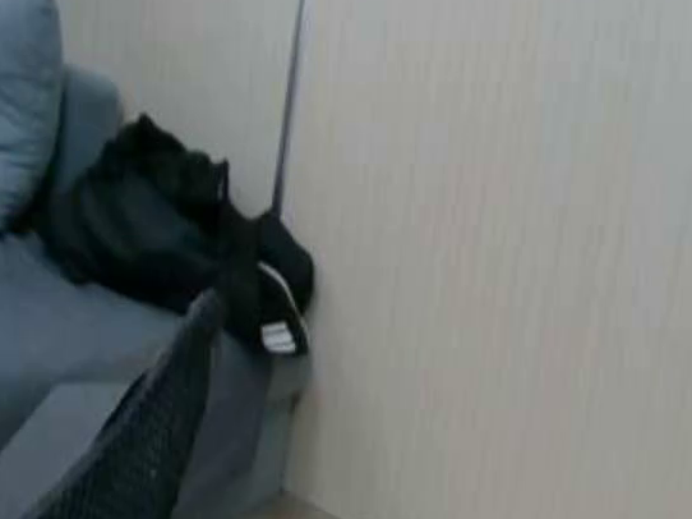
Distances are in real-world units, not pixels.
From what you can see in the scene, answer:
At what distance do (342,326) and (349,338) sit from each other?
0.070ft

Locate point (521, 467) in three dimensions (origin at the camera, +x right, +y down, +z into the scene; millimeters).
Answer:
(302, 269, 1036)

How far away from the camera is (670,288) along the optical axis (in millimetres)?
914

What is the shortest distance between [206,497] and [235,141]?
56.0cm

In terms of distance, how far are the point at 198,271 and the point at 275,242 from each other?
0.18 metres

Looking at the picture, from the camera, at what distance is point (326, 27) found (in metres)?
1.24

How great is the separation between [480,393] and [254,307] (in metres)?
0.40

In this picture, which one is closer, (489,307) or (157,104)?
(489,307)

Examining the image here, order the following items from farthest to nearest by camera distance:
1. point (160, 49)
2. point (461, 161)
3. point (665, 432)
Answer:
point (160, 49) → point (461, 161) → point (665, 432)

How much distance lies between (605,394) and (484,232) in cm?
29.1

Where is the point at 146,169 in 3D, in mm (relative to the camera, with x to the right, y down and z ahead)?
(-357, -119, 1234)

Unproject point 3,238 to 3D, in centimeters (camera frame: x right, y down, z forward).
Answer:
(-62.9, -2.4, 128.9)

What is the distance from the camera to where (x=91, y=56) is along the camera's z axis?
1.56 metres

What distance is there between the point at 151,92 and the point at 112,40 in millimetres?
146

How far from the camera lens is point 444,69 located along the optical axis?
3.652 ft

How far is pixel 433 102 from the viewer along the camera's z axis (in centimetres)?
112.3

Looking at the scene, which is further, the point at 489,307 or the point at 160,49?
the point at 160,49

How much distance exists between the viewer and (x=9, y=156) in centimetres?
130.8

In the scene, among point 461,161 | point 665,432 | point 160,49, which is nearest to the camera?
point 665,432

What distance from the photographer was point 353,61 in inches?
47.51

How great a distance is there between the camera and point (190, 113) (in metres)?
1.41

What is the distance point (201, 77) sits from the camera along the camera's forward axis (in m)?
1.39

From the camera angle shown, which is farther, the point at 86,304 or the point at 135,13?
the point at 135,13
